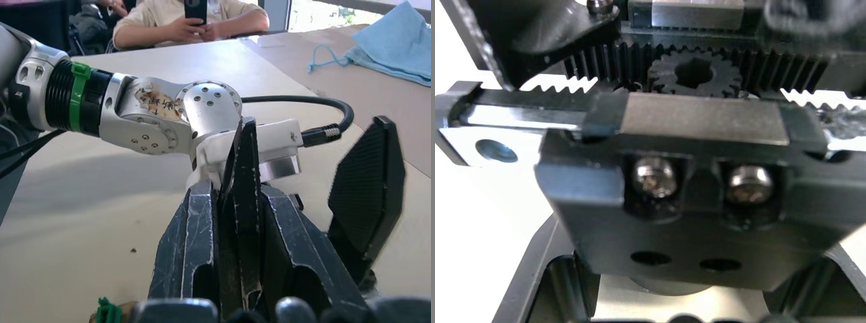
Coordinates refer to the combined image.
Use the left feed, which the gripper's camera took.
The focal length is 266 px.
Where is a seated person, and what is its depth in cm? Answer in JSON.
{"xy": [159, 32], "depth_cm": 92.1}
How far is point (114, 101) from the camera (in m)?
0.207
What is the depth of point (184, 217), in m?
0.070
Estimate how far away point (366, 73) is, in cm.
44.8
